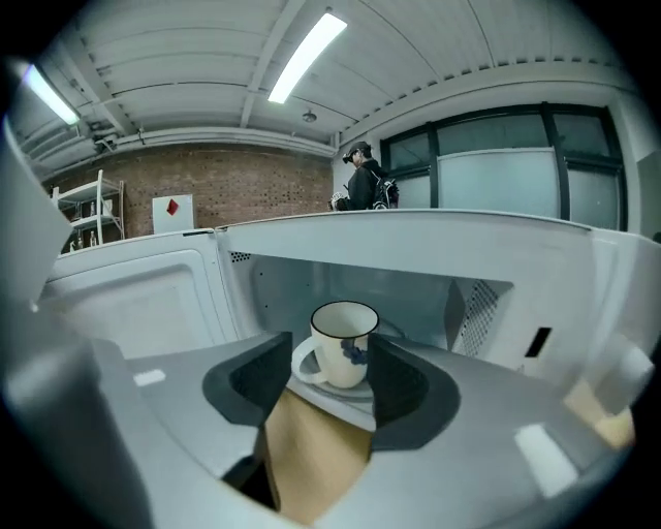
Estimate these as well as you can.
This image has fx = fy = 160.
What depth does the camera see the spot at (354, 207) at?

The camera is 113.5 centimeters from the spot at (354, 207).

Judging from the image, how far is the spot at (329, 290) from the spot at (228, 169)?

Close to 272.2 centimeters.

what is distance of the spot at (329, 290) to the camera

Maybe 42.4 centimeters.

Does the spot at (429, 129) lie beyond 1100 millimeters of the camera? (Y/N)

Y.

